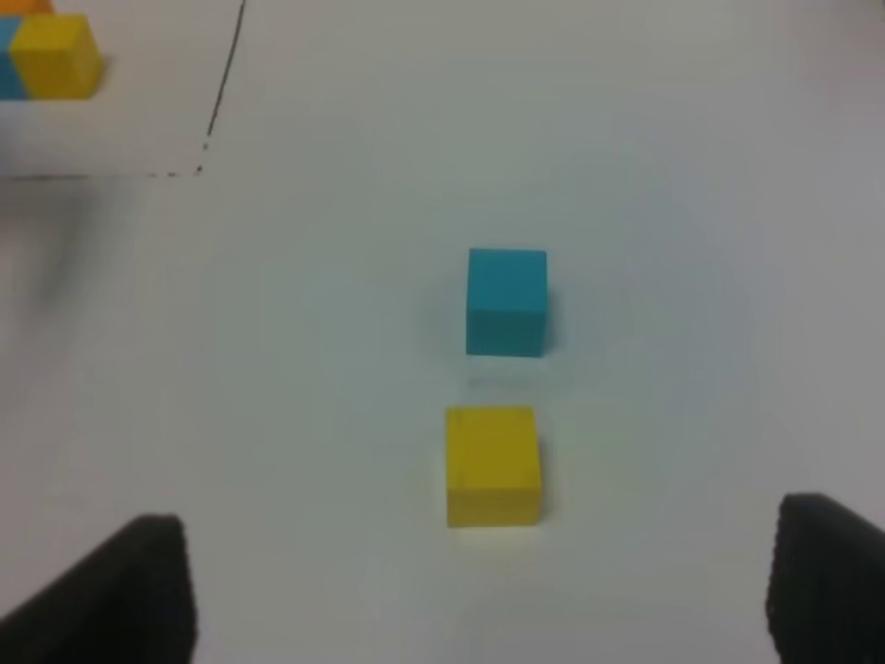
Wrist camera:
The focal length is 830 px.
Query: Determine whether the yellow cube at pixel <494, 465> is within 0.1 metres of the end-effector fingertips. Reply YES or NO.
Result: NO
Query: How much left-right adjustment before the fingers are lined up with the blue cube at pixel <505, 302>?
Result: Right 2.9 centimetres
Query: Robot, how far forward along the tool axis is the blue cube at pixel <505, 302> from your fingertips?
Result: 28.5 centimetres
